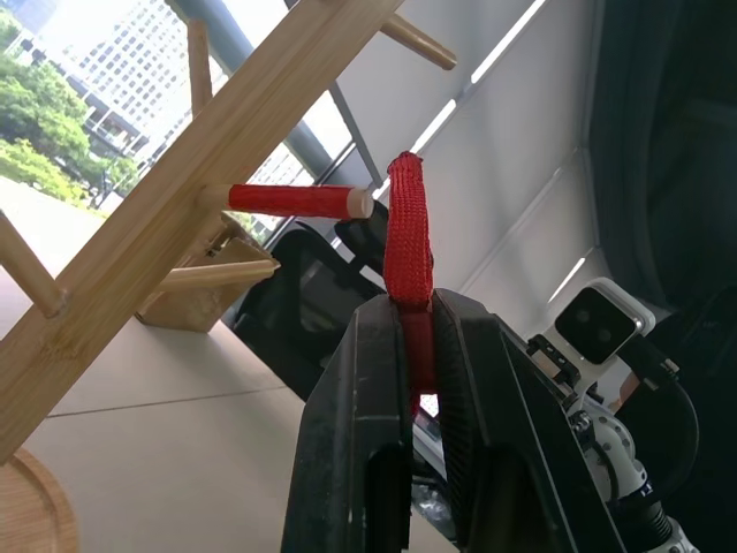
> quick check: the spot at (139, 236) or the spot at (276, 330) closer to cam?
the spot at (139, 236)
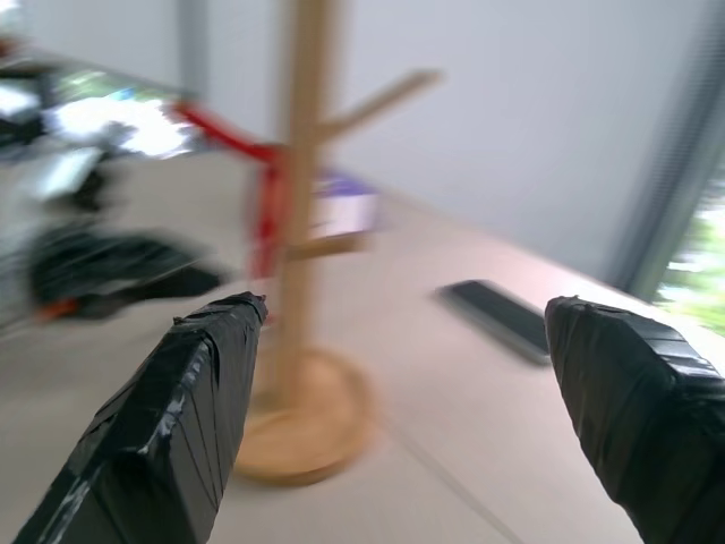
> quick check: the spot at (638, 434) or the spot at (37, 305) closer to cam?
the spot at (638, 434)
